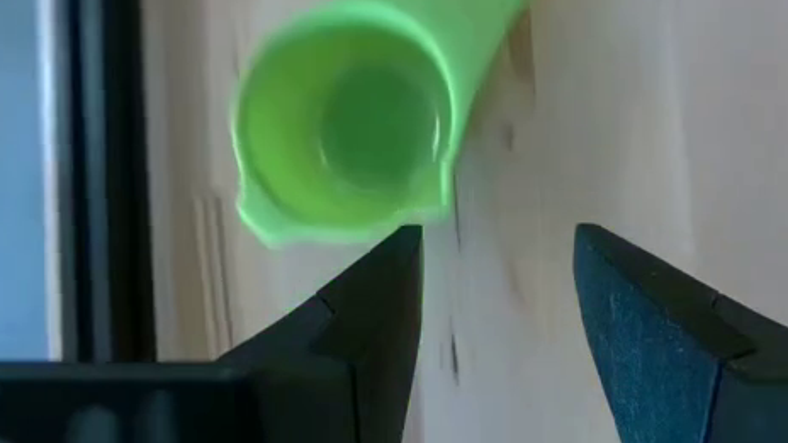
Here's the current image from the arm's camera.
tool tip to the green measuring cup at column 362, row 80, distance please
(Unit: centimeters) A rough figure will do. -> 8cm
